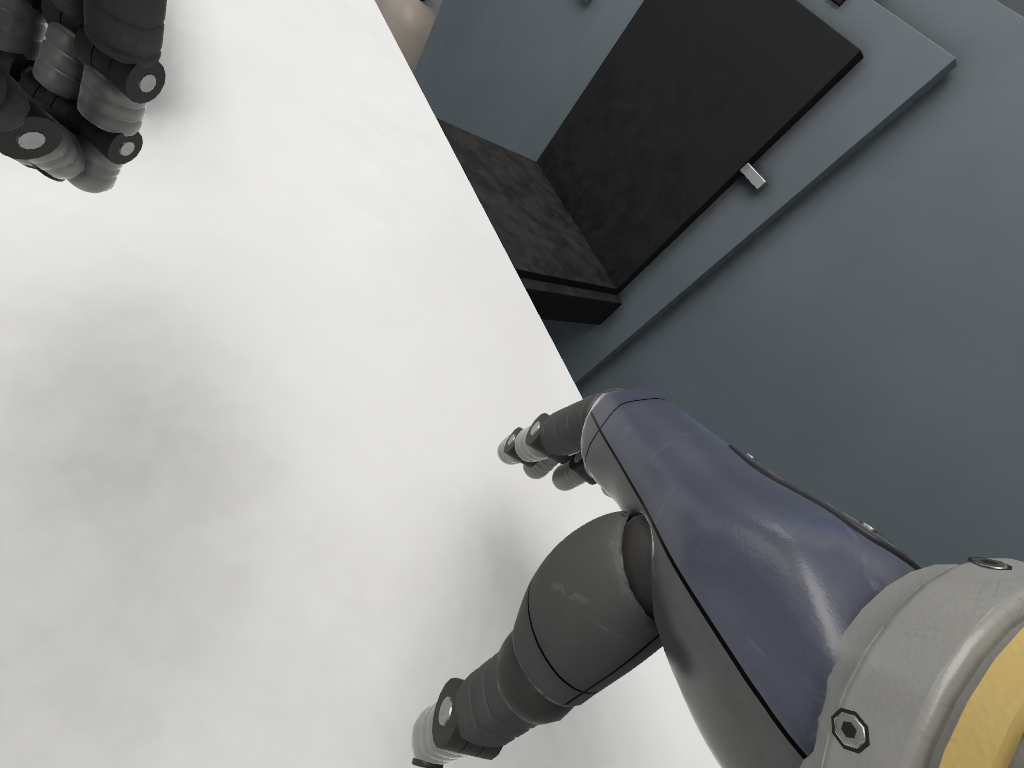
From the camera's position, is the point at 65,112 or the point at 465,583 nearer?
the point at 65,112

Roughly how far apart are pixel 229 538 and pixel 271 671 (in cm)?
6.2

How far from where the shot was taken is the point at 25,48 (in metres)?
0.141

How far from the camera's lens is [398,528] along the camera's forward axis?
253 mm

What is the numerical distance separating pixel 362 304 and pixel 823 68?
961 millimetres

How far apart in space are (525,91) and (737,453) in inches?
63.15

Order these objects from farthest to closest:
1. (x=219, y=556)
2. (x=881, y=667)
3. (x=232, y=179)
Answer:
1. (x=232, y=179)
2. (x=219, y=556)
3. (x=881, y=667)

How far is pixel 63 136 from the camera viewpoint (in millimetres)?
138

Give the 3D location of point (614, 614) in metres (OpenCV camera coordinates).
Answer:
(0.021, 0.047, 0.088)

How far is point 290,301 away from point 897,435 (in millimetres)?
976

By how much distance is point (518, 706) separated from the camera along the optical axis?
10.4 centimetres

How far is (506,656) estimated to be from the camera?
0.111m

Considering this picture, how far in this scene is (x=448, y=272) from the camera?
1.382 ft

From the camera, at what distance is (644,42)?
3.429 feet

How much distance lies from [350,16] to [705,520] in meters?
0.848

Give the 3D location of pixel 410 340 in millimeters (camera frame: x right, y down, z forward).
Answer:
(-80, -34, 342)

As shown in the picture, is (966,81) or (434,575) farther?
(966,81)

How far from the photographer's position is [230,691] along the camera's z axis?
17.6 centimetres

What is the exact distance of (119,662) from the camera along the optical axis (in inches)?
6.45

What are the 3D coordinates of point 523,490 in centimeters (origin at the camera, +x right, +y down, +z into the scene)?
(0.9, 7.9, 32.1)

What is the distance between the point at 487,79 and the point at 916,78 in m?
1.251

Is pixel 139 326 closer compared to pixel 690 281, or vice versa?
pixel 139 326

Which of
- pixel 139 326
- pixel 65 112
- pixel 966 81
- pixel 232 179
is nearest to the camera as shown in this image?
pixel 65 112
